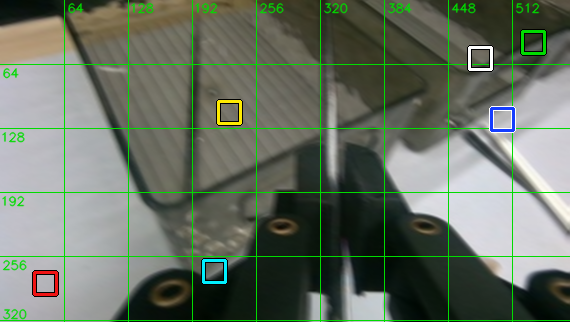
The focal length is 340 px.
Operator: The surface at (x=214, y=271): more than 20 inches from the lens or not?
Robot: No.
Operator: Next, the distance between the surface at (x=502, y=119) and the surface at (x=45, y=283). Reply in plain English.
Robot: The straight-line distance between the surface at (x=502, y=119) and the surface at (x=45, y=283) is 13.6 inches.
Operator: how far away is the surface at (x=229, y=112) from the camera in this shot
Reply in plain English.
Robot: The camera depth at the surface at (x=229, y=112) is 10.3 inches.
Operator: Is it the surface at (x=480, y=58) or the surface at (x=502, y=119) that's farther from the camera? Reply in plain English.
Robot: As for the surface at (x=480, y=58) and the surface at (x=502, y=119), the farther away is the surface at (x=480, y=58).
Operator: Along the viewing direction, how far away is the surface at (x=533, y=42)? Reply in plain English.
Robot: The surface at (x=533, y=42) has a depth from the camera of 8.6 inches.
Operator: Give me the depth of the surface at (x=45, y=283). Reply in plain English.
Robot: The range from the camera to the surface at (x=45, y=283) is 7.2 inches.
